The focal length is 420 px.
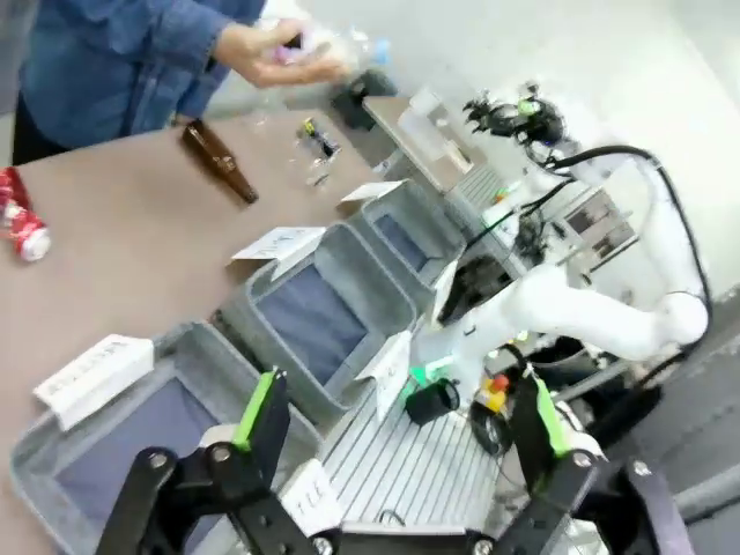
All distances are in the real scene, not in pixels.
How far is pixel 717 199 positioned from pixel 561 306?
2.937 meters

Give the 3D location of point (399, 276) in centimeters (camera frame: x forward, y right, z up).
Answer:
(77.1, 3.9, 4.1)

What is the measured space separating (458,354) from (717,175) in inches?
117.49

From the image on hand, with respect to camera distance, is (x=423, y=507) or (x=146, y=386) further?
(x=423, y=507)

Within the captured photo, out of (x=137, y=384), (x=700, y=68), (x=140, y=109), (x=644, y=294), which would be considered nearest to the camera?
(x=137, y=384)

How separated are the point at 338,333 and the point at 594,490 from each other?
24.50 inches

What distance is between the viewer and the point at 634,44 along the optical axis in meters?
2.215

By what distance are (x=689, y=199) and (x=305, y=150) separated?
3.121 meters

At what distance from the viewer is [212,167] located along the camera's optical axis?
2.245 ft

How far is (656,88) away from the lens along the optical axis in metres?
2.303

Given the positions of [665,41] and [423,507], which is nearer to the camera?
[423,507]

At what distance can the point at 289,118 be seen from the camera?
3.229 feet

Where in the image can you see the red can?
(20,220)

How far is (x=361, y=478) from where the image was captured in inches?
28.12

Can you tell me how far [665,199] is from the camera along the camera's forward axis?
689 mm

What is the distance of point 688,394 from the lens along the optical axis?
2.601m

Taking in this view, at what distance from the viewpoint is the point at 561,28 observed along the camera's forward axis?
7.916 ft

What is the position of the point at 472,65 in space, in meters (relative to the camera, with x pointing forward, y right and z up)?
(2.856, 0.735, 1.823)
